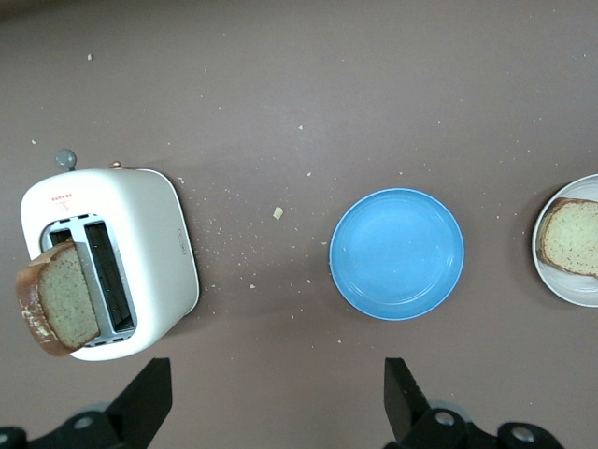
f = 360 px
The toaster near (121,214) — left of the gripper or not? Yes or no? yes
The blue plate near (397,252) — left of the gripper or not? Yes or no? no
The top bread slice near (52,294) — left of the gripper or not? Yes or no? yes
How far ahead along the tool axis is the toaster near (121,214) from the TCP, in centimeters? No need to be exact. 24 centimeters
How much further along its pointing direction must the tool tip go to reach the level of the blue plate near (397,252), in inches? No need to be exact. 15 inches
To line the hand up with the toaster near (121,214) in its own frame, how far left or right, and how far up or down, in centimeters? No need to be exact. 19 centimeters left, then 6 centimeters up
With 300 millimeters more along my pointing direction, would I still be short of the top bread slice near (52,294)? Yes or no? no
